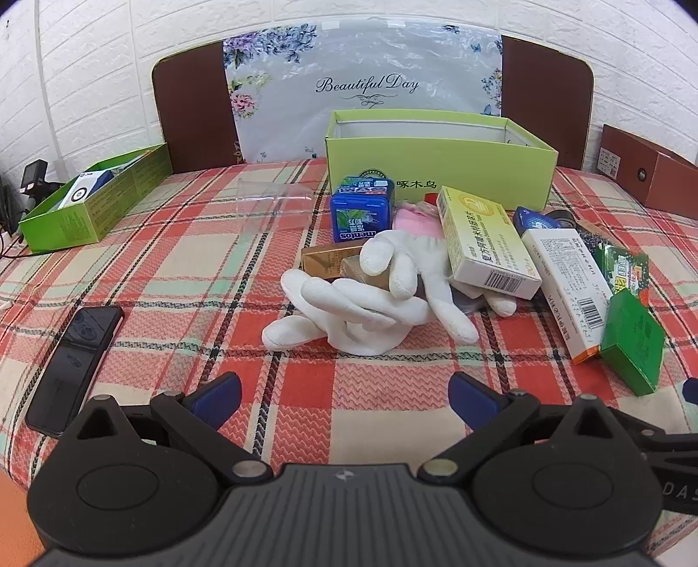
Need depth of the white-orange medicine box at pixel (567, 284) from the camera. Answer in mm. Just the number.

198

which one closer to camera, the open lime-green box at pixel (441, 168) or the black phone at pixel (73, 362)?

black phone

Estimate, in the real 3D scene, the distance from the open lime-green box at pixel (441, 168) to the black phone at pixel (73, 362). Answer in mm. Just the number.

412

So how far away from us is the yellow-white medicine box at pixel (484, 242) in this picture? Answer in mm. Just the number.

213

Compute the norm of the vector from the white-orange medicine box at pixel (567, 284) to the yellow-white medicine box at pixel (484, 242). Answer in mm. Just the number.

72

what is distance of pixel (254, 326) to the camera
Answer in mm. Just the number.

240

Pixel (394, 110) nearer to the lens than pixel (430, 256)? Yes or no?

No.

